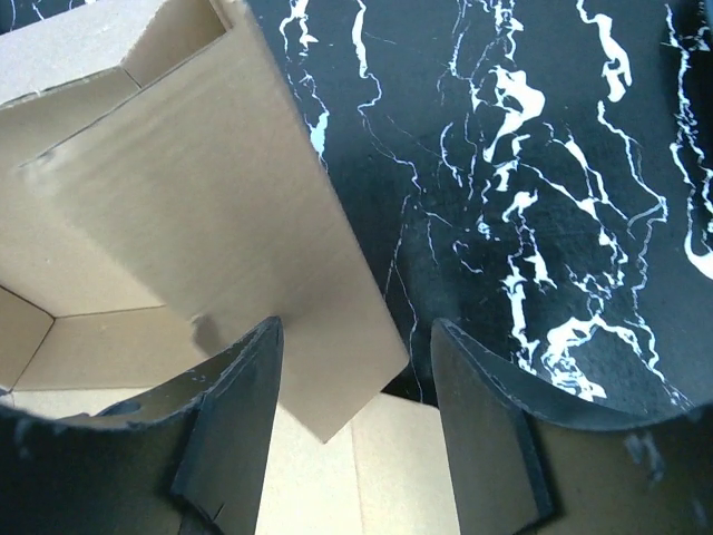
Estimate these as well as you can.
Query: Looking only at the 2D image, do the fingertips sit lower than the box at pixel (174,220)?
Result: Yes.
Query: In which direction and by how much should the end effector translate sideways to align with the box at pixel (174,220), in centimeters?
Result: Left by 5.1 cm.
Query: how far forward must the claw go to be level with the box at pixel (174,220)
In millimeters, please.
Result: 10 mm.
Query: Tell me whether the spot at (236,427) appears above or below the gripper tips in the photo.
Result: Below.
